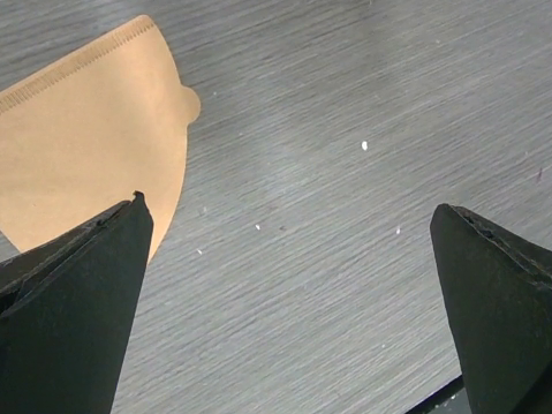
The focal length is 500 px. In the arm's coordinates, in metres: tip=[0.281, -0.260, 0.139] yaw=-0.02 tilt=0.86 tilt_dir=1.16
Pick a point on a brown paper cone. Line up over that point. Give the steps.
Brown paper cone: at (72, 141)
Where the gripper would land: (201, 167)
Gap right in the picture ≈ -0.063 m
Gap up in the picture ≈ 0.016 m
Picture right, in the arm's axes = (cos(yaw), sin(yaw)) = (cos(-0.02), sin(-0.02)) = (1.000, -0.020)
Picture up, in the arm's axes = (-sin(yaw), cos(yaw)) = (0.020, 1.000)
Move = gap right × picture right + gap up × picture up = -0.063 × (1.000, -0.020) + 0.016 × (0.020, 1.000) = (-0.063, 0.017) m
Target = tip + move = (0.281, -0.260) + (-0.063, 0.017) = (0.218, -0.243) m
Length of the move = √((-0.063)² + 0.017²) = 0.065 m
Lined up before the move (within 0.02 m)? 0.065 ≥ 0.02, so no
